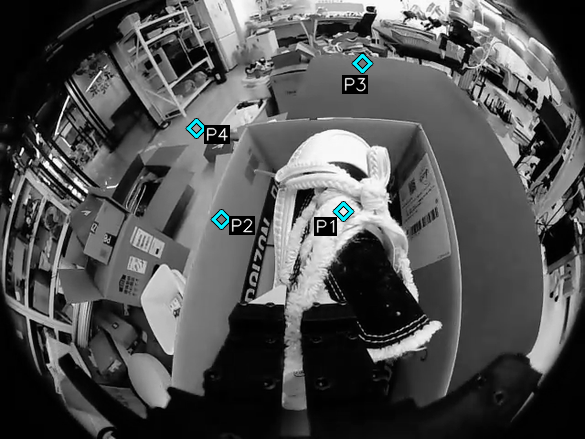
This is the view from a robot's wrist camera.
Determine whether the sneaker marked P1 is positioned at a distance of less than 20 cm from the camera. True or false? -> True
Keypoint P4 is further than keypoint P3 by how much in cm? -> 139.1
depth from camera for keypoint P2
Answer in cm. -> 17.9
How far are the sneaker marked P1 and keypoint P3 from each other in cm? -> 84.4
